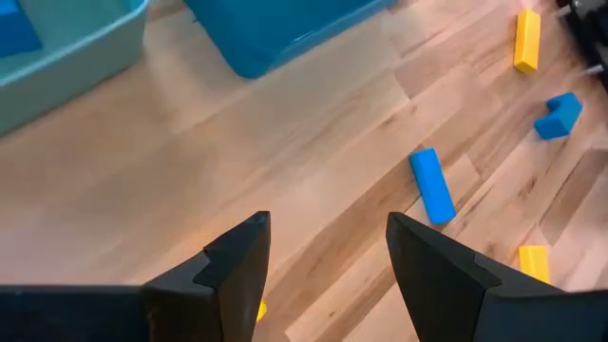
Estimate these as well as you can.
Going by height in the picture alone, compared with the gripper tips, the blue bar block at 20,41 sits higher.
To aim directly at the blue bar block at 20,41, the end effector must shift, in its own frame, up.
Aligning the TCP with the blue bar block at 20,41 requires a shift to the left.
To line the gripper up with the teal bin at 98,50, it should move 5.0 inches to the left and 2.4 inches up.
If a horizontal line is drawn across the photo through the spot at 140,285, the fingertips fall above it.
